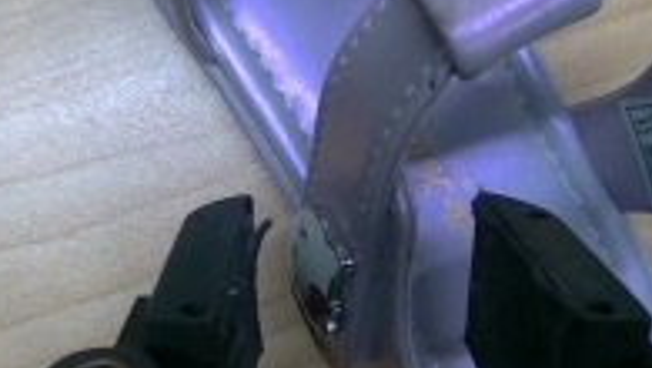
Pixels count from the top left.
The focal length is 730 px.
Depth estimate for the spot at pixel (636, 225), please. (in centimeters) Tell me briefly.
Answer: 14.8 cm or so.
What is the Euclidean distance between the spot at pixel (282, 329) and the spot at pixel (182, 152), in centimeters? Answer in a sentence.
Answer: They're about 4.0 cm apart.
Which of the spot at pixel (563, 336) and the spot at pixel (182, 152) is at the greater distance from the camera? Answer in a sentence.
Answer: The spot at pixel (182, 152) is the more distant one.
distance camera the spot at pixel (81, 282)
(in centimeters) Answer in a sentence.
Answer: I'd estimate 14.1 cm.
